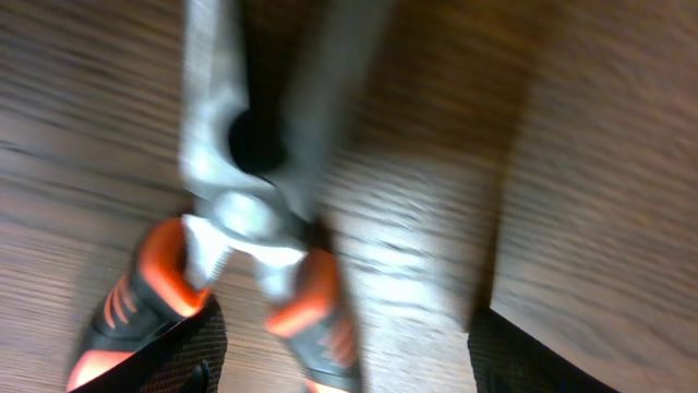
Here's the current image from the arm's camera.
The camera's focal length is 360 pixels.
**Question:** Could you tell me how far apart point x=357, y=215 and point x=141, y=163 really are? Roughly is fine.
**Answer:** 5 cm.

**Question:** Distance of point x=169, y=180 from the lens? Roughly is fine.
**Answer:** 7 cm.

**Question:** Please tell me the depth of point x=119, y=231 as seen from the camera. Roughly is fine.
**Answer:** 8 cm.

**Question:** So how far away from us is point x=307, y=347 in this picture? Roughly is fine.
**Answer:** 7 cm.

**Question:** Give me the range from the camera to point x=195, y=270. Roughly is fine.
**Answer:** 8 cm.

